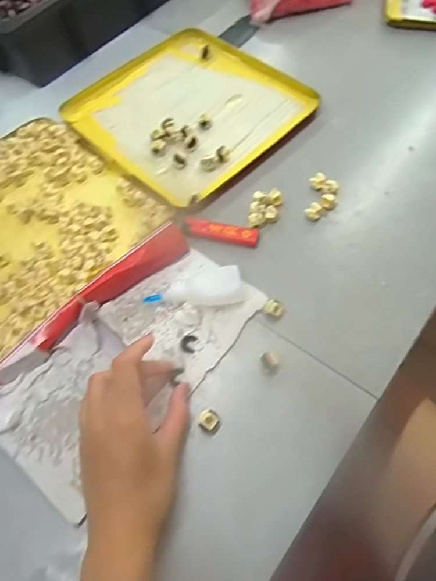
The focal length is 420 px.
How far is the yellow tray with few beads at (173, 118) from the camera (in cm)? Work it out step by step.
Edge pixels: (59, 111), (318, 95)
Physical size ~ 32.5 cm
Size in pixels = sqrt((318 - 59)**2 + (111 - 95)**2) = 259 px
Distance from the camera = focal length * physical size / size in pixels = 420 * 32.5 / 259 = 52.7 cm
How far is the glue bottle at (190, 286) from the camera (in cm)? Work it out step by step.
Edge pixels: (144, 297), (246, 297)
Physical size ~ 9.3 cm
Size in pixels = 246 - 144 = 102 px
Distance from the camera = focal length * physical size / size in pixels = 420 * 9.3 / 102 = 38.3 cm
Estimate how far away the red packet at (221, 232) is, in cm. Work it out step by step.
Edge pixels: (184, 225), (259, 239)
Physical size ~ 7.7 cm
Size in pixels = sqrt((259 - 184)**2 + (239 - 225)**2) = 76 px
Distance from the camera = focal length * physical size / size in pixels = 420 * 7.7 / 76 = 42.6 cm
